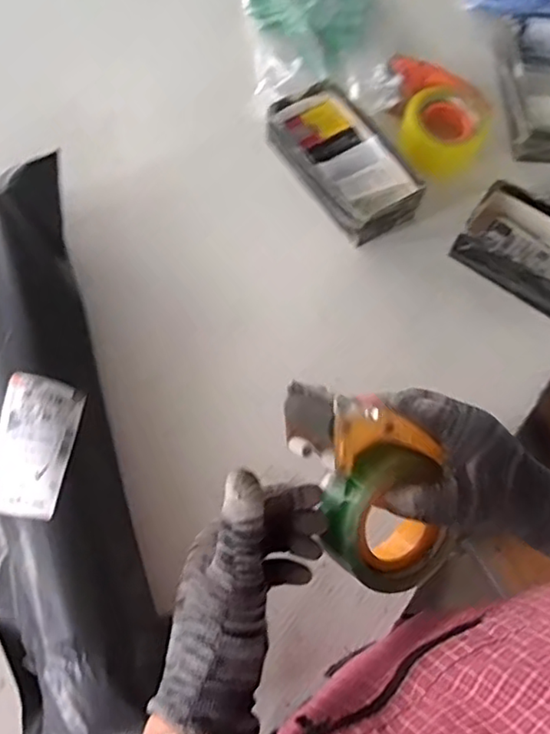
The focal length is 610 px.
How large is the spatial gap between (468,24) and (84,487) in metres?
0.945

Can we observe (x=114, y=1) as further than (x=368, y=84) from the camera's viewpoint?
Yes

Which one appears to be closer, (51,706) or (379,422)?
(379,422)

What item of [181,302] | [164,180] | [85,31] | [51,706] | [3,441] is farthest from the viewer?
[85,31]

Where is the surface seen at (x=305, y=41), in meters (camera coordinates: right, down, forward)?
(0.043, -0.474, 0.948)

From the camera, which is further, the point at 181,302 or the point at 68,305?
the point at 181,302

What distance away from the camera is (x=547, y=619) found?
12.53 inches

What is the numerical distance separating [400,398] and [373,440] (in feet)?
0.210

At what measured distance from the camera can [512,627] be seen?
1.061ft

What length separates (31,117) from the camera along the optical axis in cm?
87.9

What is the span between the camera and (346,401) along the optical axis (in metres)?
0.358

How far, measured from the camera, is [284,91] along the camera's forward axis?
0.913 metres

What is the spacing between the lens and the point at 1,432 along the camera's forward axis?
1.850ft

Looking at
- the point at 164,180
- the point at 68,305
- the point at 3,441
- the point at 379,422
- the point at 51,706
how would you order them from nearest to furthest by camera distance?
1. the point at 379,422
2. the point at 51,706
3. the point at 3,441
4. the point at 68,305
5. the point at 164,180

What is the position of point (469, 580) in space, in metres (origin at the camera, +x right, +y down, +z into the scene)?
(0.302, 0.335, 0.933)

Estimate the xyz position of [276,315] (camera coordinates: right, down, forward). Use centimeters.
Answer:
(0.1, -6.2, 76.8)

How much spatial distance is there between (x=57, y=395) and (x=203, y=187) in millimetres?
387

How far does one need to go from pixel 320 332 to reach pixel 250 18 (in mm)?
533

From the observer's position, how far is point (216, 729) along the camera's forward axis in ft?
0.996

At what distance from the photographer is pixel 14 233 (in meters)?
0.662

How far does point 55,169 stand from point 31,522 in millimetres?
430

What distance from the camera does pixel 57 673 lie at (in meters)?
0.479

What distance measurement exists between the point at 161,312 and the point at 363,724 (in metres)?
0.517
